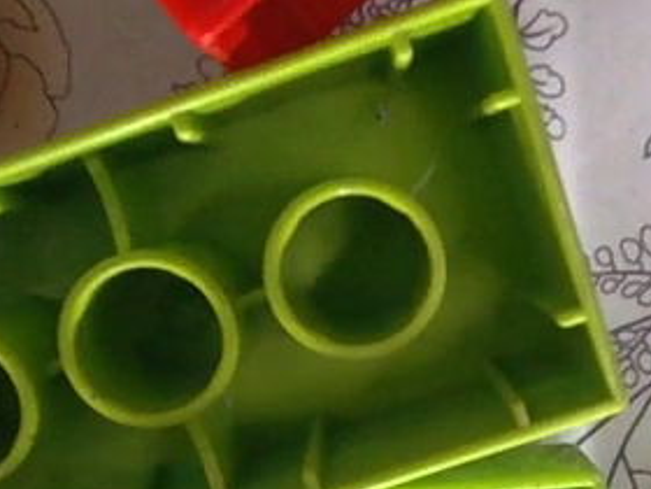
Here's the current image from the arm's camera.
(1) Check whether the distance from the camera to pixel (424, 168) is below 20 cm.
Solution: yes
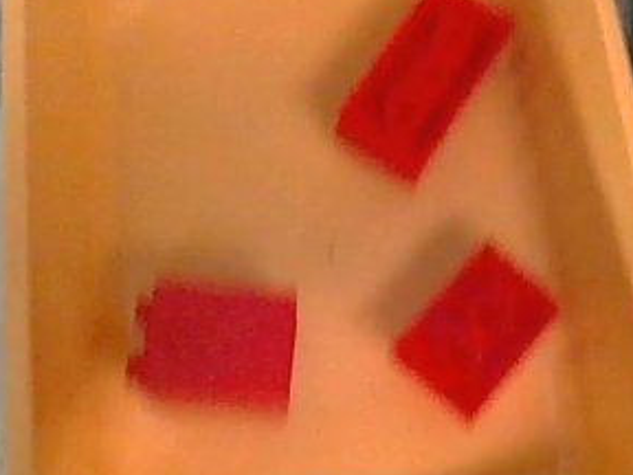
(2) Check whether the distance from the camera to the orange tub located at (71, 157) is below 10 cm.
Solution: no
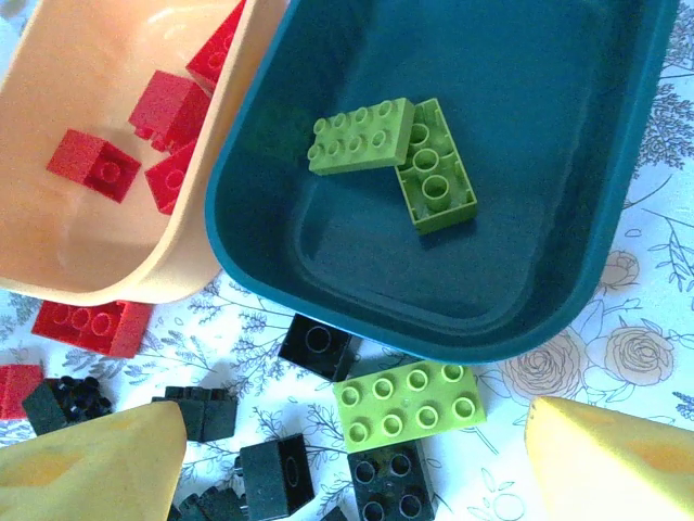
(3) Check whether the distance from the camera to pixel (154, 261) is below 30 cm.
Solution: yes
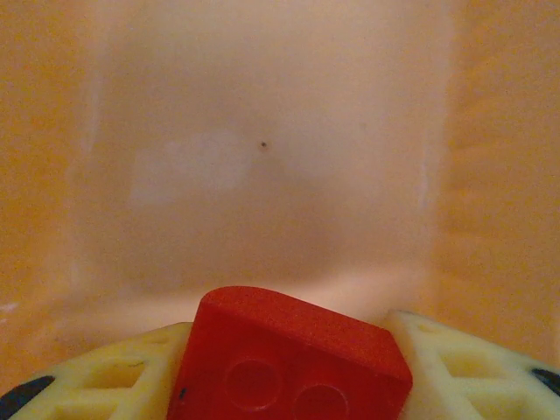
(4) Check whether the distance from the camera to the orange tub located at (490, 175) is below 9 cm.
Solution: no
